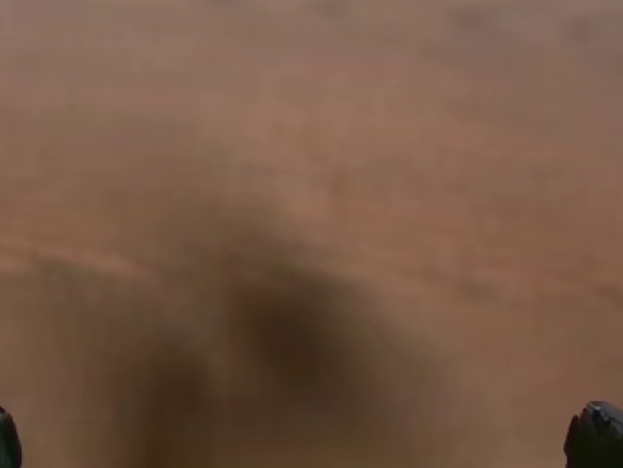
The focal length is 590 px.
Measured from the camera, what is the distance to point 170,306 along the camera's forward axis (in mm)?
295

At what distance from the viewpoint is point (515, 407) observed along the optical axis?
0.288 metres

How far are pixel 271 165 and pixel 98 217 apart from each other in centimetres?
10.6

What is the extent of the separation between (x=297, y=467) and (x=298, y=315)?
0.245 feet

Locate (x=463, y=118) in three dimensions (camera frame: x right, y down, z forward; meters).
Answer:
(0.103, -0.079, 0.402)

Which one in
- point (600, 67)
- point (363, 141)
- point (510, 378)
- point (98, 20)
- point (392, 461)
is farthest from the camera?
point (600, 67)

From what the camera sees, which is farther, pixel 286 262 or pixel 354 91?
pixel 354 91

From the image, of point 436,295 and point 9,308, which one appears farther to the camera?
point 436,295

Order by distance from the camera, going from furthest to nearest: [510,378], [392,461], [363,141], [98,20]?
[98,20], [363,141], [510,378], [392,461]

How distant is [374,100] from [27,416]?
282mm

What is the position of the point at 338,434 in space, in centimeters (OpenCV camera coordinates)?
(1.2, 9.2, 26.9)

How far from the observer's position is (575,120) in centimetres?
41.5

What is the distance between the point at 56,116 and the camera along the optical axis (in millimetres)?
359

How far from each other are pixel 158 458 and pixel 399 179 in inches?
8.25

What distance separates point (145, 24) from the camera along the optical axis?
419mm

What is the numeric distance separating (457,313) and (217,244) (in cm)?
13.4

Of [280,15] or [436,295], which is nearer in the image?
[436,295]

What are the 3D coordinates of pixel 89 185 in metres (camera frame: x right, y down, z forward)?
(-0.127, -0.028, 0.332)

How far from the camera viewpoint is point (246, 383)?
27.7 centimetres

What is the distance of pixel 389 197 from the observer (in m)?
0.354

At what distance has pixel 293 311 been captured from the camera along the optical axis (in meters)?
0.302

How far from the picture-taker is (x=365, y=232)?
0.337 m

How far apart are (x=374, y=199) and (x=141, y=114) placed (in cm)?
15.6
